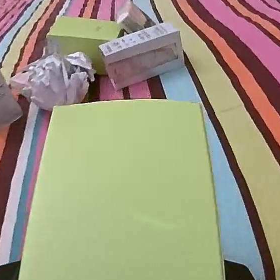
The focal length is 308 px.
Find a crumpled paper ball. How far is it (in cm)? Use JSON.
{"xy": [54, 78], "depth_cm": 28.9}
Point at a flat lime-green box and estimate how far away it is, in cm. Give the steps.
Position in the image: (124, 220)
Edge pixels: (27, 222), (219, 222)
Apparent span = 219 - 27 = 192 px
Physical span ≈ 5.5 cm
Distance = focal length × physical span / apparent span = 308 × 5.5 / 192 = 8.8 cm
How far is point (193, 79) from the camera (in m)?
0.31
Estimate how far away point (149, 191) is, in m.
0.09
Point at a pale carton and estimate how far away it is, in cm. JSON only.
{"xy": [140, 56], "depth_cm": 30.4}
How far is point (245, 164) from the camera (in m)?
0.22
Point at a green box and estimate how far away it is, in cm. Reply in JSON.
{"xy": [84, 33], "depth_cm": 32.6}
